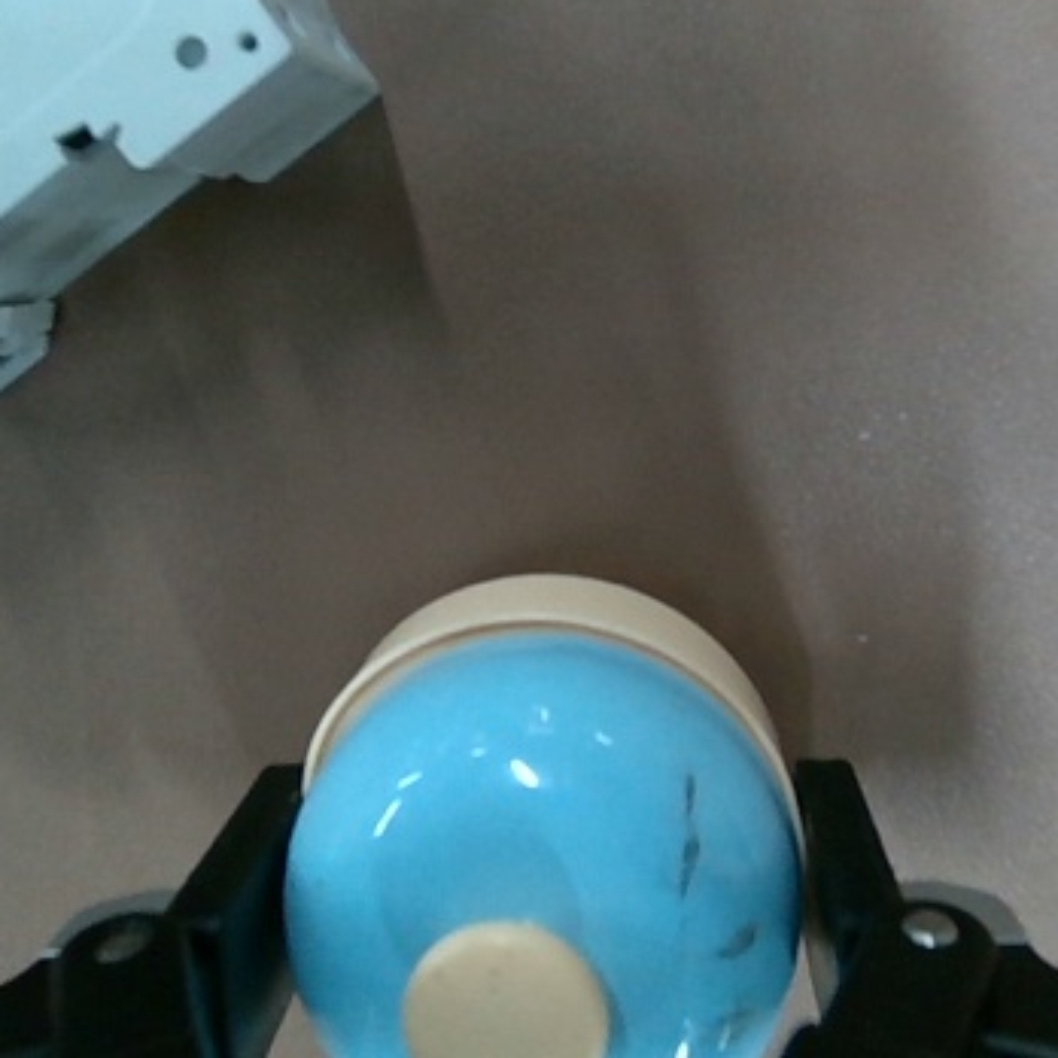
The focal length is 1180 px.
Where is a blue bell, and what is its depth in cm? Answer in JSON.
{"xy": [545, 871], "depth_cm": 11.7}
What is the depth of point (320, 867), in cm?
12.5
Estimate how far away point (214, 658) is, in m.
0.159
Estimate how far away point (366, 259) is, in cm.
15.2
